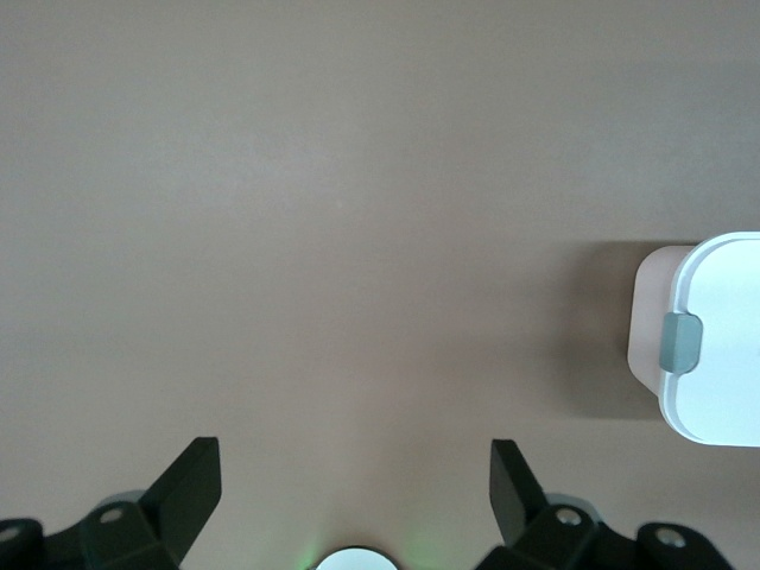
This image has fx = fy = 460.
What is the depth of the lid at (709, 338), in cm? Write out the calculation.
Real span ~ 22.4 cm
Opposite edges: (709, 240), (709, 443)
Span in the image = 443 - 240 = 203 px
Depth = focal length * real span / span in the image = 460 * 22.4 / 203 = 50.8 cm
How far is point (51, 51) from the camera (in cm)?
61.0
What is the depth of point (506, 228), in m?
0.630
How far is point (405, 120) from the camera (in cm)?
61.2
